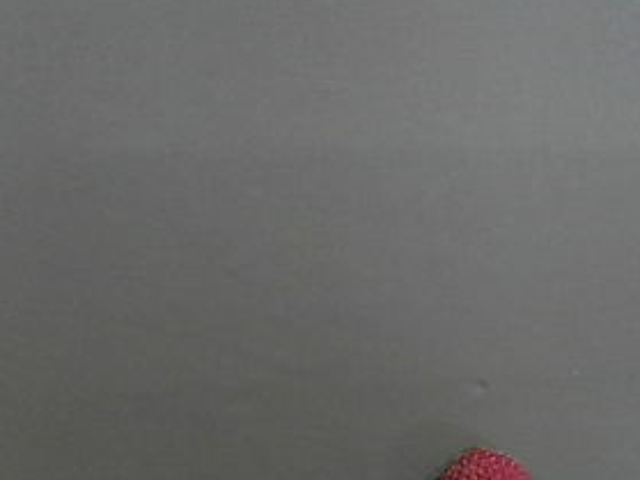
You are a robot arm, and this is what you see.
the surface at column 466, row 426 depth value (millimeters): 344
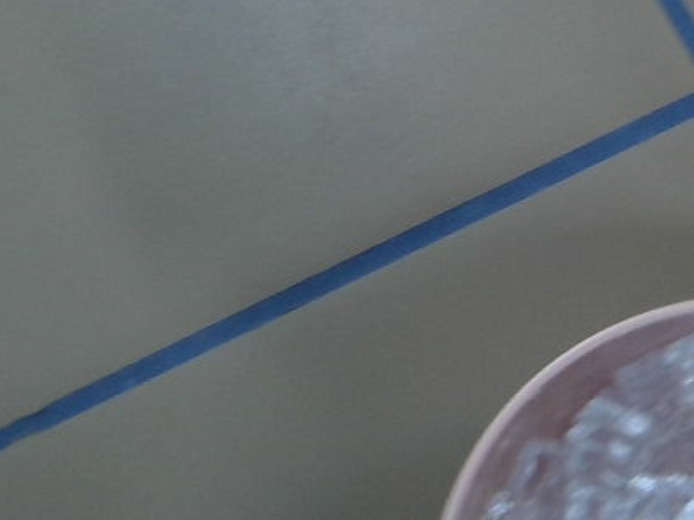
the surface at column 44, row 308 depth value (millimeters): 365
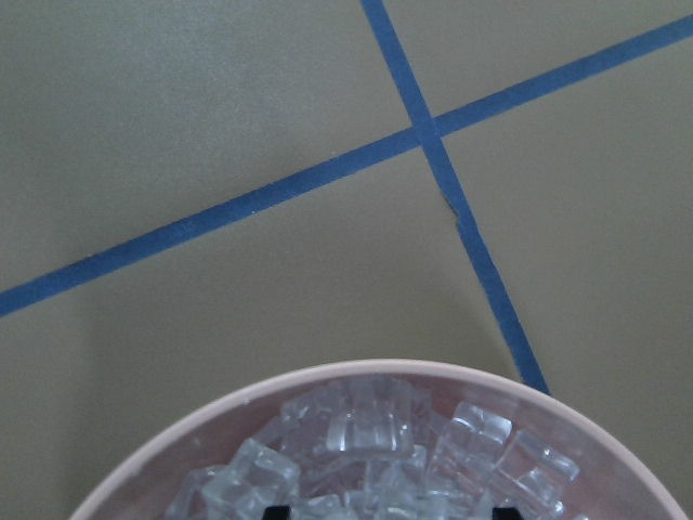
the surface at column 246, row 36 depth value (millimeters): 234
